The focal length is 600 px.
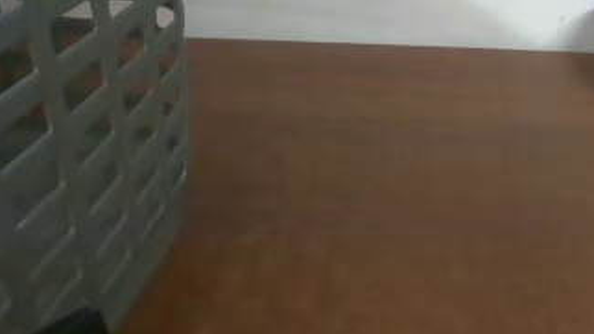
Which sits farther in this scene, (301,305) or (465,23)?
(465,23)

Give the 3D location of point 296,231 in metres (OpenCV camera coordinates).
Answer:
(0.001, 0.040, 0.383)

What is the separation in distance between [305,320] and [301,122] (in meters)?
0.20

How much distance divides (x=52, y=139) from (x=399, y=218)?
0.22 metres

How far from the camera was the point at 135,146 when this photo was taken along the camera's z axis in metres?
0.31

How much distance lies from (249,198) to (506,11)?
0.34 m

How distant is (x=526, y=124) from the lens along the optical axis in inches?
18.29

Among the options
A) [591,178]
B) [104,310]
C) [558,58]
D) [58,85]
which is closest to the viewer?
[58,85]

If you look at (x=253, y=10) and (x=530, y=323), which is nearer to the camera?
(x=530, y=323)

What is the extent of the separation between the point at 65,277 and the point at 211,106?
0.28 metres

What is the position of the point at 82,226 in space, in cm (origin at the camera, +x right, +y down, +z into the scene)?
(-8.5, 2.3, 26.5)

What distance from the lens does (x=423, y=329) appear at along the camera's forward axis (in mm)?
310

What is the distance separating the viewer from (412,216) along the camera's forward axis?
38.4 cm

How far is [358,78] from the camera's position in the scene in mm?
554

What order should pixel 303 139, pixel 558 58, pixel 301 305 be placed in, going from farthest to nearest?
pixel 558 58 → pixel 303 139 → pixel 301 305

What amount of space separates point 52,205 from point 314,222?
0.595 feet

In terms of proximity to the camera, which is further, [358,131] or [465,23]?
[465,23]

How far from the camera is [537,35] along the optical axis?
22.82 inches

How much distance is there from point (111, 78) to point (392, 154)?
0.23m

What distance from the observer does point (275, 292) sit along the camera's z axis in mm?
343

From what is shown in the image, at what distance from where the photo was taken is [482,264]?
0.34 metres

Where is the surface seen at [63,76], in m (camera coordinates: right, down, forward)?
(-0.081, -0.033, 0.228)

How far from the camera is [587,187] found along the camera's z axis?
15.42 inches
